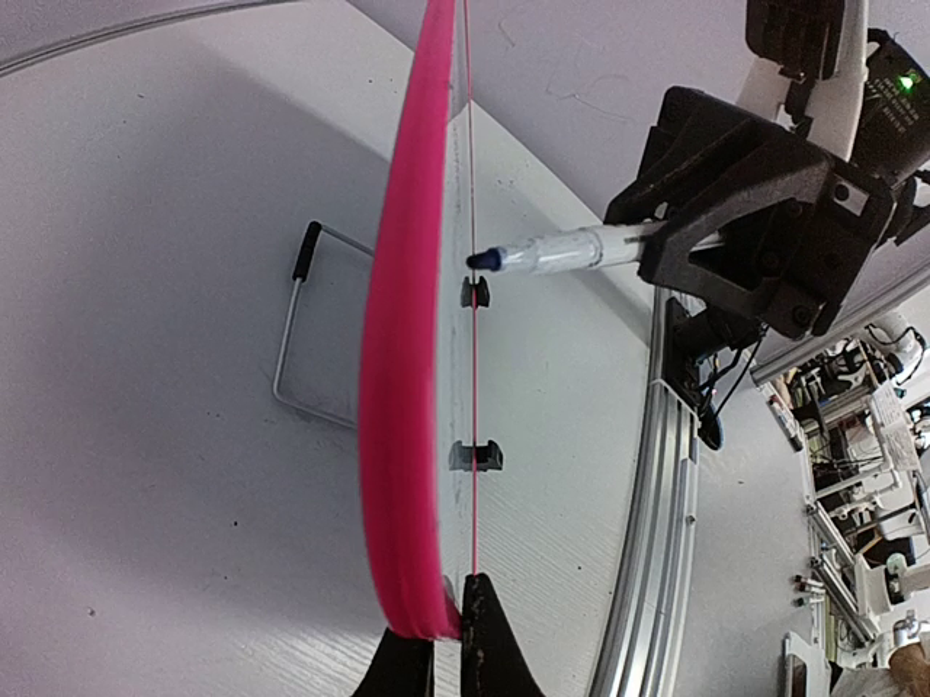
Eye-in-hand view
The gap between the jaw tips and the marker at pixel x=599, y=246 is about 0.080 metres.
